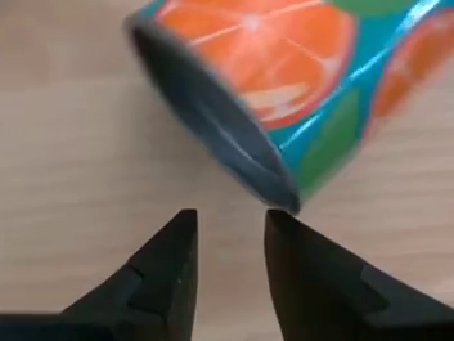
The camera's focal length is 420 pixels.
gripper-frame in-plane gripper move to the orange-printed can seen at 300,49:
right 0.9 cm, then up 4.8 cm
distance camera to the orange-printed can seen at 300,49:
8.1 cm
